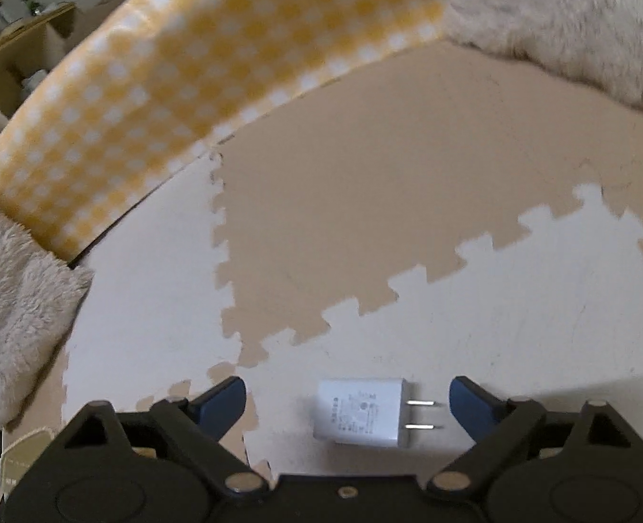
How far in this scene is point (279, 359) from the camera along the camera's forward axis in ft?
0.747

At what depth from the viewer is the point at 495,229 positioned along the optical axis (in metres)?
0.206

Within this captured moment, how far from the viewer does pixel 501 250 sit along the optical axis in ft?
0.647

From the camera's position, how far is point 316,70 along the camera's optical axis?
0.378m

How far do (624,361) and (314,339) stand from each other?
190 mm

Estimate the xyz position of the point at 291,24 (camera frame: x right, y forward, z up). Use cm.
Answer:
(-3.8, 31.7, 25.4)

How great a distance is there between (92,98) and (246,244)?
0.253 metres

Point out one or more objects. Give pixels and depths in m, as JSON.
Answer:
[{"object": "white charger", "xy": [362, 412], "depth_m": 0.163}, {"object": "foam mat", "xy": [557, 296], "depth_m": 0.168}]

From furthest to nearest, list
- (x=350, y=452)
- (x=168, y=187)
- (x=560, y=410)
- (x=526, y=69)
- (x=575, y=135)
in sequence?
(x=168, y=187)
(x=526, y=69)
(x=575, y=135)
(x=350, y=452)
(x=560, y=410)

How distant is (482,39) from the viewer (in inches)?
11.42

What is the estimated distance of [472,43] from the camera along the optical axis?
31.1 cm

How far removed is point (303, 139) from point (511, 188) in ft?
0.680

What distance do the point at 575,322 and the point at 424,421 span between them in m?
0.101

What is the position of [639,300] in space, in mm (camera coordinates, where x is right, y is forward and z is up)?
(182, 141, -17)

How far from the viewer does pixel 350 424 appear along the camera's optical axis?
0.533 ft

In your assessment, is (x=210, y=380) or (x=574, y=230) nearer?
(x=574, y=230)

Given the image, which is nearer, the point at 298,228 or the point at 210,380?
the point at 210,380

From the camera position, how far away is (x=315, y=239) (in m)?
0.266
